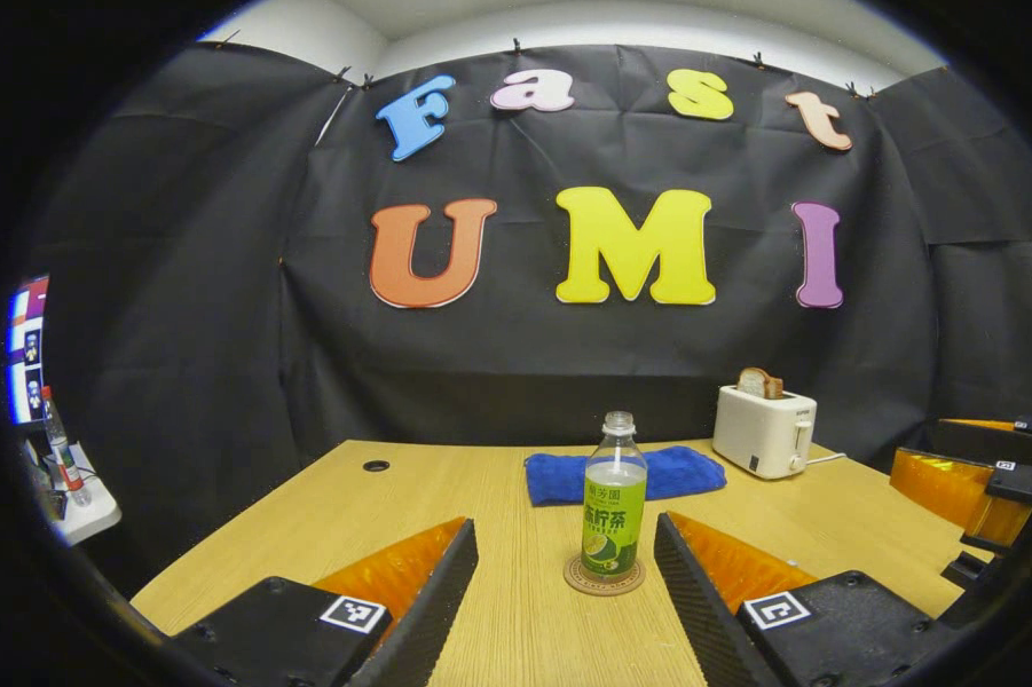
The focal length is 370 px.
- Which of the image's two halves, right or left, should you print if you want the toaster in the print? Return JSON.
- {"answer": "right"}
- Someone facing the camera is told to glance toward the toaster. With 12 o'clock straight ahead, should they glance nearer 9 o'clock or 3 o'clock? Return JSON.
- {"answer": "9 o'clock"}
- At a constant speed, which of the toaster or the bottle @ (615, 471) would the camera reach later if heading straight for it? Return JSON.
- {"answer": "the toaster"}
